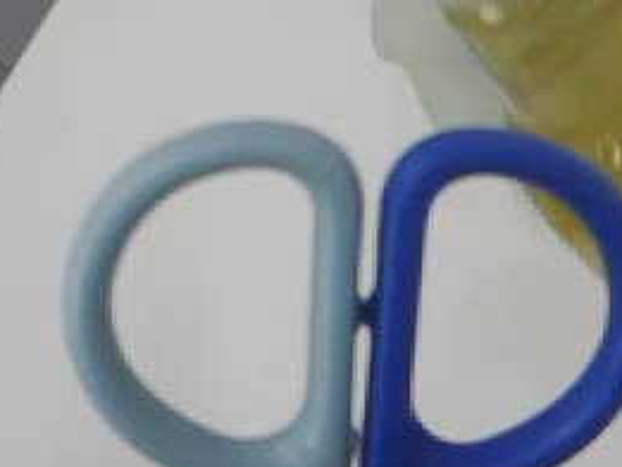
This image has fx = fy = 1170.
Which is at less depth: the spot at (268, 67) or the spot at (525, 277)?
=> The spot at (525, 277).
Does the spot at (432, 256) sit beyond the 1000 mm mark from the camera? (yes/no)
=> No.
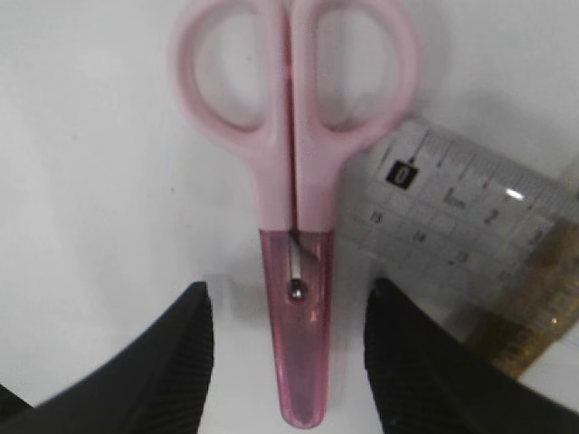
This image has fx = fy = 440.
Does the spot at (106, 216) sit beyond the 72 mm mark from the camera? (yes/no)
=> Yes.
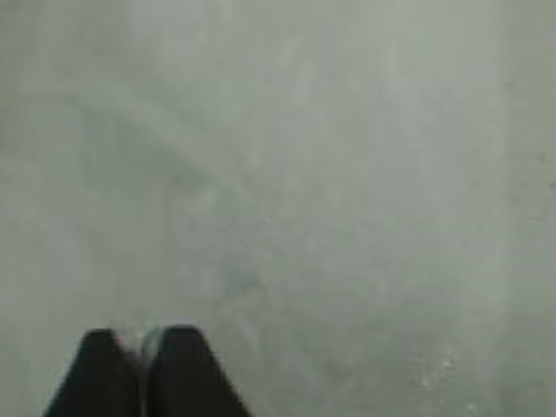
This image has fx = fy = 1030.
Does the plastic sheet at (102, 97) sit beyond the 300 mm mark from the camera? (yes/no)
=> No.
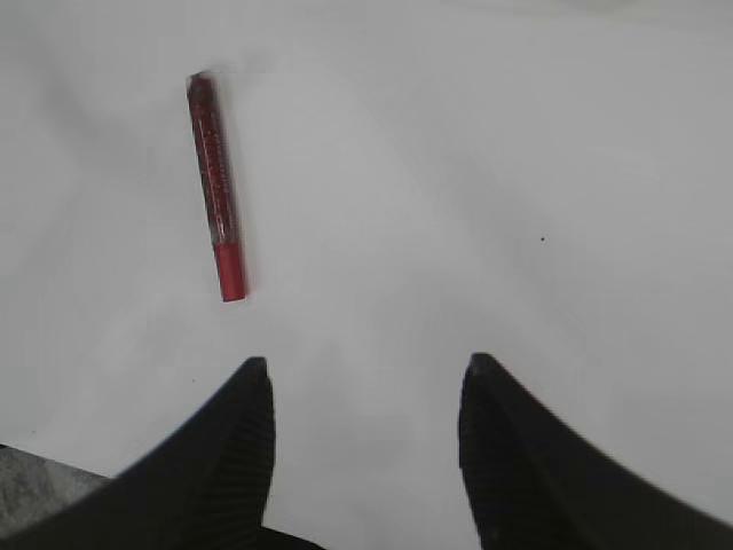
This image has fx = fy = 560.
Does the spot at (144, 63) sit beyond the 200 mm mark from the camera? (yes/no)
=> Yes.
